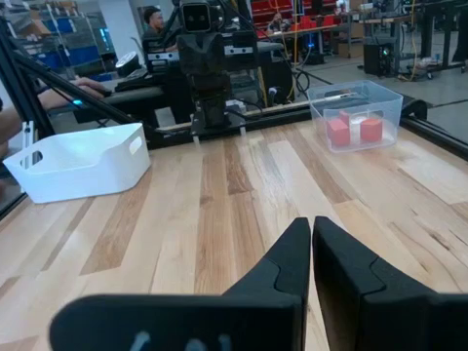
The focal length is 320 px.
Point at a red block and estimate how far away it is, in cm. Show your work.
Position in the image: (338, 132)
Opposite edges: (338, 119), (338, 145)
Size in pixels = 145 - 119 = 26 px
Real size ≈ 4.7 cm
Distance = focal length * real size / size in pixels = 320 * 4.7 / 26 = 57.8 cm
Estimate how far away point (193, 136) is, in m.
0.703
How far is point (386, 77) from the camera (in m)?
5.182
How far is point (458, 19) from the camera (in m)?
4.672
